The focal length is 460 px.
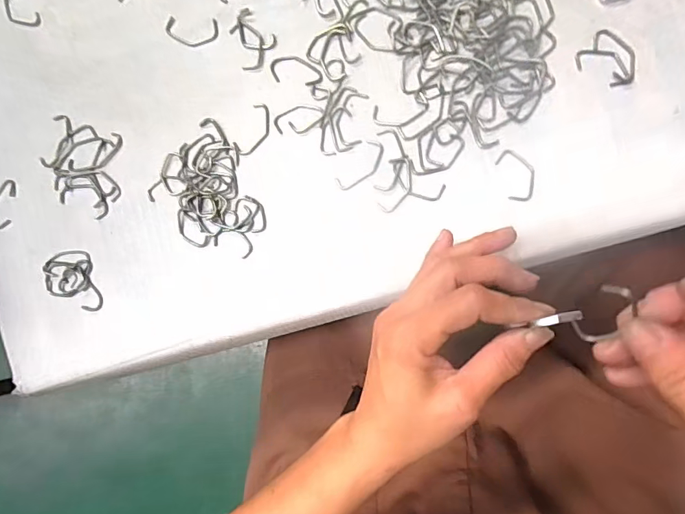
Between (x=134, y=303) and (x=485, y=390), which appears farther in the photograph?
(x=134, y=303)

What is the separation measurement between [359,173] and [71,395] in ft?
4.119

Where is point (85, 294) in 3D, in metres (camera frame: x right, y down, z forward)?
(-0.192, 0.028, 0.339)

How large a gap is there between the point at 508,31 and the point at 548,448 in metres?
0.313

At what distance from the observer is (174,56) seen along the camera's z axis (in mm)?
350

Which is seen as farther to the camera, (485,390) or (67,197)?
(67,197)

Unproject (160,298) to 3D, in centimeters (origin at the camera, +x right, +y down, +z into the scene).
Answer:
(-13.3, 3.1, 33.2)

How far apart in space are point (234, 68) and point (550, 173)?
0.760 ft

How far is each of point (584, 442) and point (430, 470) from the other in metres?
0.122

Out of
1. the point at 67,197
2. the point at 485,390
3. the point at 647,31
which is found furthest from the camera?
the point at 67,197

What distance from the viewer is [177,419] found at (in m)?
1.152

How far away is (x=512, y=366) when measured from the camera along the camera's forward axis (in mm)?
228

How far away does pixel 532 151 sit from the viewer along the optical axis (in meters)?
0.312

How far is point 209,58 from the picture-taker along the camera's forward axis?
0.346 metres

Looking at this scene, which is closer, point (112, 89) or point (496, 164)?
point (496, 164)

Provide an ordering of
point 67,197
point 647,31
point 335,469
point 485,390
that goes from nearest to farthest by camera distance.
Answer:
point 485,390
point 335,469
point 647,31
point 67,197

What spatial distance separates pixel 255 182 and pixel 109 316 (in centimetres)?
14.9

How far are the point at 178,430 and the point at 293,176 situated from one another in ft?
3.495

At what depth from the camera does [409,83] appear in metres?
0.325

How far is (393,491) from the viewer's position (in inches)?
14.05

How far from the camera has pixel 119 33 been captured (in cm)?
35.7

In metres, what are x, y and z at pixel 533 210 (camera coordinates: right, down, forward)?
(0.124, -0.030, 0.308)

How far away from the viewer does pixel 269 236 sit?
32.9cm
